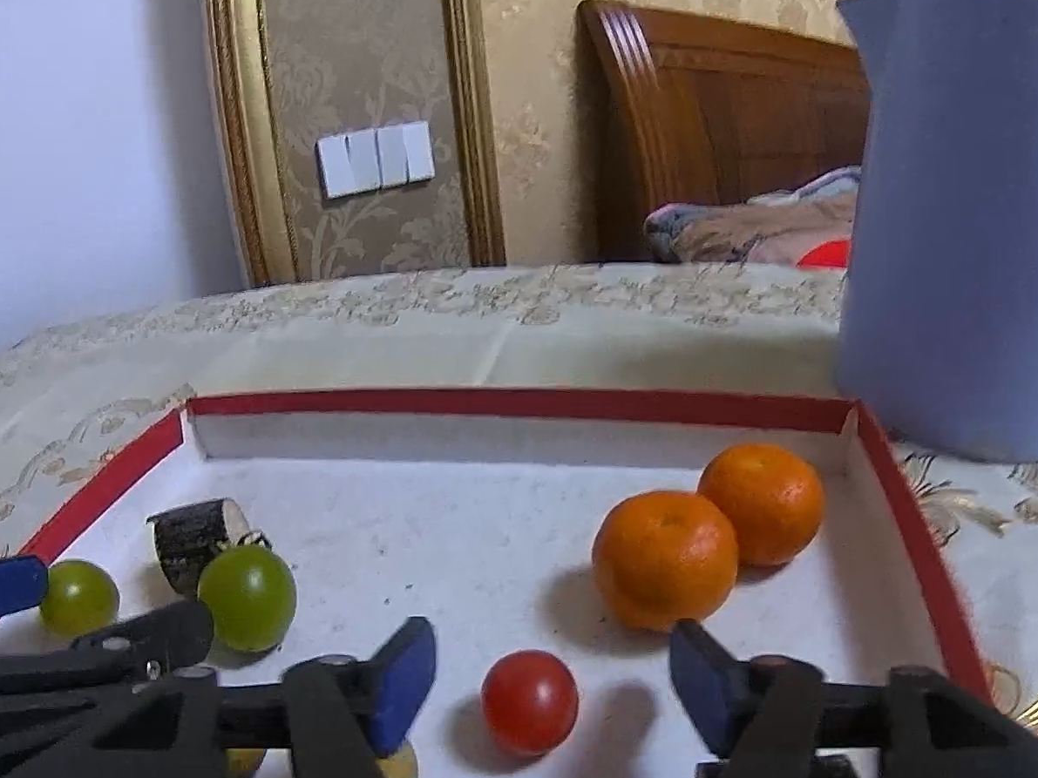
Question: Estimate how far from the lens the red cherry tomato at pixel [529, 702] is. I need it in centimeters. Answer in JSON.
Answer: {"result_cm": 15.3}

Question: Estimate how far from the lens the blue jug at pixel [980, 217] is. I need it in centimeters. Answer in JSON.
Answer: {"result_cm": 22.6}

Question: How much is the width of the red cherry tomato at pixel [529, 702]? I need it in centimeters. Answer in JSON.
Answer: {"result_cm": 2.5}

